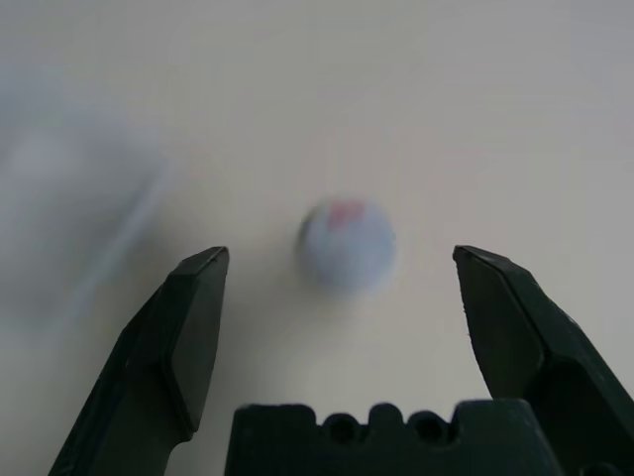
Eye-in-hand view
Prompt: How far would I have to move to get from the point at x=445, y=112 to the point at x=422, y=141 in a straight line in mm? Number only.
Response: 34

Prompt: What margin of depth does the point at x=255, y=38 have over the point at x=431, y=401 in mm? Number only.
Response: 104

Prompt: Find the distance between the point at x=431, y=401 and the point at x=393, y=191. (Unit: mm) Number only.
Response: 120

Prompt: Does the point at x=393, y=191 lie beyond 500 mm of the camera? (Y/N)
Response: N

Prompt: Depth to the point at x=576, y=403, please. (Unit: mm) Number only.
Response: 73

